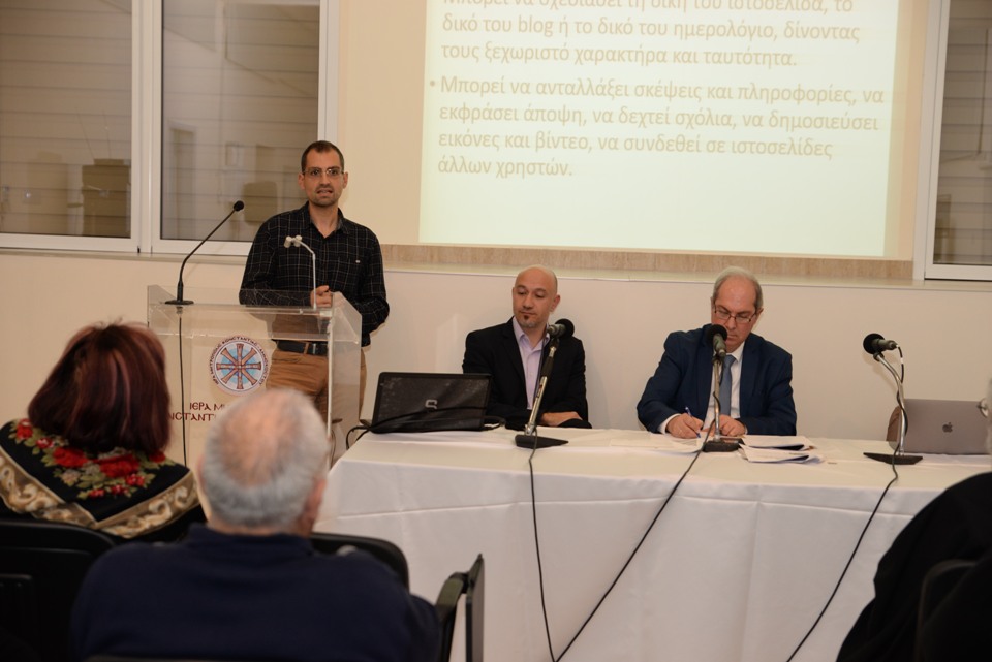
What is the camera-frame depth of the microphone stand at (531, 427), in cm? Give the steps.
Edge pixels: (557, 336), (521, 448)
Real size across the line of sight ≈ 38.0 cm
Size in pixels = √((557 - 521)² + (448 - 336)²) = 118 px
Focal length ≈ 1600 px
Depth = focal length × real size / size in pixels = 1600 × 38.0 / 118 = 515.3 cm
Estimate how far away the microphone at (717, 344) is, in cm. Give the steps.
Edge pixels: (717, 324), (717, 359)
Real size across the line of sight ≈ 11.5 cm
Size in pixels = 359 - 324 = 35 px
Depth = focal length × real size / size in pixels = 1600 × 11.5 / 35 = 525.7 cm
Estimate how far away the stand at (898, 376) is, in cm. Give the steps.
Edge pixels: (901, 355), (892, 465)
Real size across the line of sight ≈ 35.2 cm
Size in pixels = √((901 - 892)² + (465 - 355)²) = 110 px
Depth = focal length × real size / size in pixels = 1600 × 35.2 / 110 = 512.0 cm
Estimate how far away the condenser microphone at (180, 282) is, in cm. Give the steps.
Edge pixels: (233, 202), (176, 306)
Real size across the line of sight ≈ 39.2 cm
Size in pixels = √((233 - 176)² + (306 - 202)²) = 119 px
Depth = focal length × real size / size in pixels = 1600 × 39.2 / 119 = 527.1 cm
